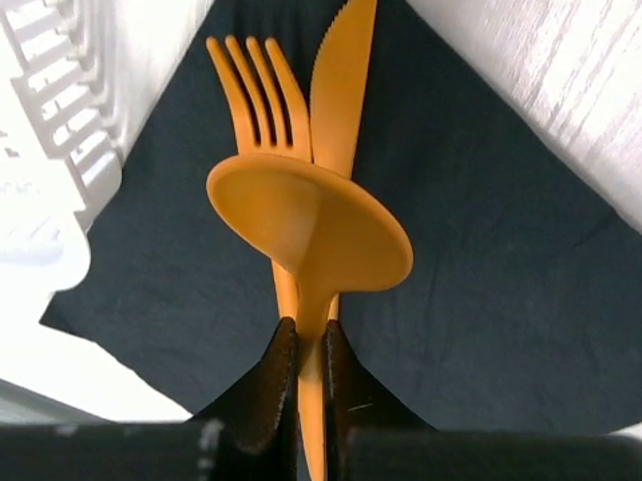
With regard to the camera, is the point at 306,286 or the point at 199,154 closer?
the point at 306,286

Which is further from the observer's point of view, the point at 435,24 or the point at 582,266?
the point at 582,266

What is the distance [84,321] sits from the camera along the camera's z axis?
0.23 m

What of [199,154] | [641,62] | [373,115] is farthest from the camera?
[199,154]

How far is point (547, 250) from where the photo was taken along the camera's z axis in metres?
0.15

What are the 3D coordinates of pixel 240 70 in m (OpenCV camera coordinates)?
(-0.021, -0.044, 0.136)

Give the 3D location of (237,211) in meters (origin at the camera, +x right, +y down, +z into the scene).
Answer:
(-0.019, -0.006, 0.117)

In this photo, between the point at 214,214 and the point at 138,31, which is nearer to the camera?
the point at 138,31

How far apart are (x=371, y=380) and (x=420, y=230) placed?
2.83 inches

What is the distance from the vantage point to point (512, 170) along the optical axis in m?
0.14

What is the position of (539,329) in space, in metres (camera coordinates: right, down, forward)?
(0.072, 0.029, 0.170)

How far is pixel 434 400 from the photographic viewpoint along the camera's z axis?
20.5 cm

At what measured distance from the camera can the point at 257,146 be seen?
0.505ft

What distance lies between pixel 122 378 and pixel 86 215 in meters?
0.14

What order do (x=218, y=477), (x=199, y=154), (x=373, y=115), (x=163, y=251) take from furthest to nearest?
(x=163, y=251), (x=199, y=154), (x=373, y=115), (x=218, y=477)

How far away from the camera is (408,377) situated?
200 mm

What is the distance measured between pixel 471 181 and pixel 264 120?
0.06 metres

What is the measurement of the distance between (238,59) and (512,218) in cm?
8.6

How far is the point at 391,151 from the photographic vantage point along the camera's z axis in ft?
0.48

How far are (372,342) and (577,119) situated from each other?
4.06 inches

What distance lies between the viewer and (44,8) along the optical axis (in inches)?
5.60

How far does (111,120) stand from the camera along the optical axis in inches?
6.50

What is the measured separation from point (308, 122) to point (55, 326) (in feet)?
0.54
